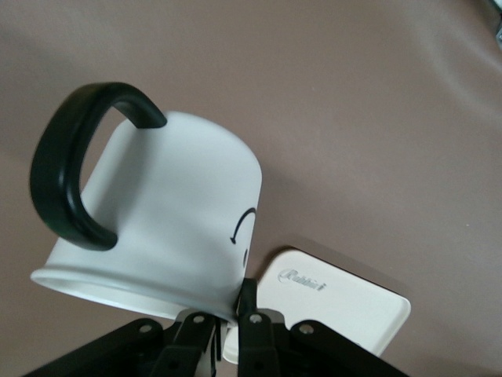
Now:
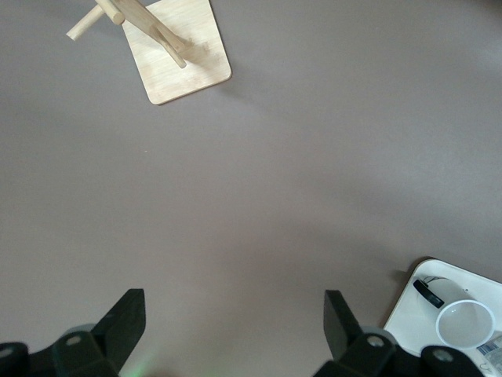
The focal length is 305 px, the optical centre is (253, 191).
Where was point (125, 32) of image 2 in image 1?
out of view
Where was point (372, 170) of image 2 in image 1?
[229, 124]
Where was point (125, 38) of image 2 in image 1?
out of view
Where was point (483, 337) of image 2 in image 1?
hidden
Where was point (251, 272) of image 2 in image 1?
[30, 262]
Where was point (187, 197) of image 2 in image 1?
out of view
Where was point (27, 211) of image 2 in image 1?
out of view
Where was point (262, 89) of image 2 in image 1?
out of view
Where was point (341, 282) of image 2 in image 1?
hidden
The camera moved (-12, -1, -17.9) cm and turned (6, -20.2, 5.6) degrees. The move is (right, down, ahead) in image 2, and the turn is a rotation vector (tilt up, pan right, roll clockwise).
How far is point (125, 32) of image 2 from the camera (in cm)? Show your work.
In image 1: out of view, so can't triangulate
Depth by eye ≈ 54.6 cm
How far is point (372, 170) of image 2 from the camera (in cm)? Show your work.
In image 1: (229, 124)
Lens distortion: small
Without the rotation = (229, 124) rotated by (-6, 20.2, -5.6) degrees = (333, 153)
Shift in x = 333 − 372 = -39 px
Pixels from centre = 333 − 253 = 80 px
Depth = (focal length × move right − pixels from centre × move ahead) / shift = (305 × (-12) − 80 × (-17.9)) / (-39) = (-3660 − (-1432)) / (-39) = -2228 / (-39) = 57.1 cm
